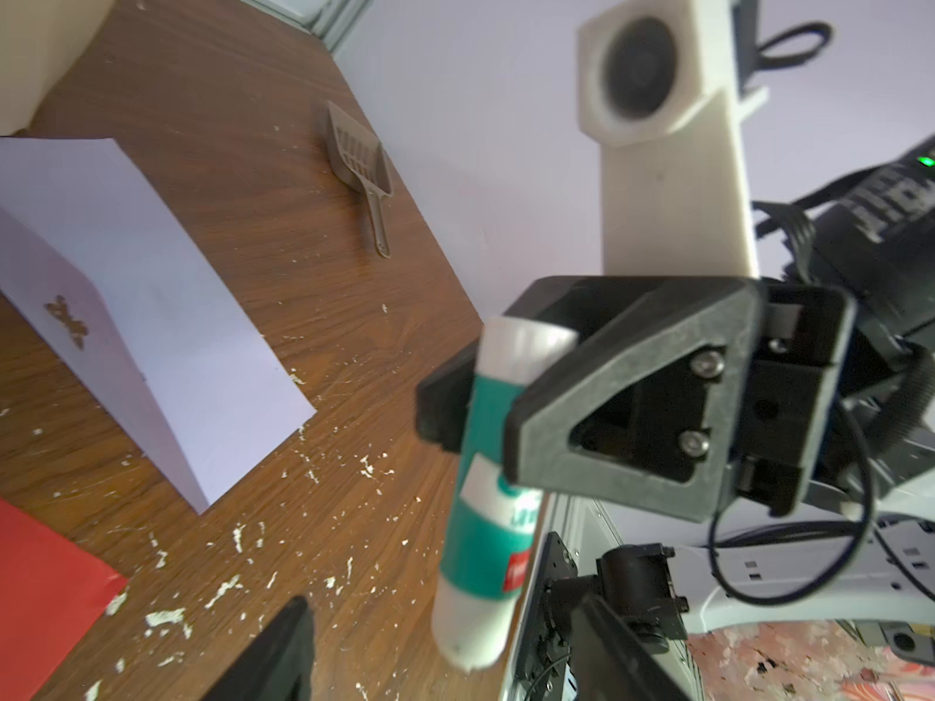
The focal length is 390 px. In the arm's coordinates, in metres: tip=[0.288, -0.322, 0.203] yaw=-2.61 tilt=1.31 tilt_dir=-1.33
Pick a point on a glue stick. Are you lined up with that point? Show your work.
Glue stick: pixel (488, 521)
Where the gripper would land if it went straight down: (161, 674)
Offset right in the image ≈ -0.002 m
Offset up in the image ≈ 0.014 m
Image right, in the arm's axes = (cos(yaw), sin(yaw)) = (cos(-2.61), sin(-2.61)) = (-0.862, -0.507)
Image up, in the arm's axes = (-sin(yaw), cos(yaw)) = (0.507, -0.862)
Move = offset right × image right + offset up × image up = -0.002 × (-0.862, -0.507) + 0.014 × (0.507, -0.862) = (0.009, -0.011) m
Goal = tip + move = (0.288, -0.322) + (0.009, -0.011) = (0.297, -0.333) m
Length of the move = √(0.009² + (-0.011)²) = 0.014 m
Lined up (within 0.02 m)? 0.014 < 0.02, so yes
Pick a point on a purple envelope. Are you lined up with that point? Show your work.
Purple envelope: pixel (123, 305)
Where the gripper would land if it went straight down: (161, 674)
Offset right in the image ≈ -0.096 m
Offset up in the image ≈ 0.163 m
Image right, in the arm's axes = (cos(yaw), sin(yaw)) = (cos(-2.61), sin(-2.61)) = (-0.862, -0.507)
Image up, in the arm's axes = (-sin(yaw), cos(yaw)) = (0.507, -0.862)
Move = offset right × image right + offset up × image up = -0.096 × (-0.862, -0.507) + 0.163 × (0.507, -0.862) = (0.165, -0.092) m
Goal = tip + move = (0.288, -0.322) + (0.165, -0.092) = (0.453, -0.414) m
Length of the move = √(0.165² + (-0.092)²) = 0.189 m
Lined up (within 0.02 m)? 0.189 ≥ 0.02, so no
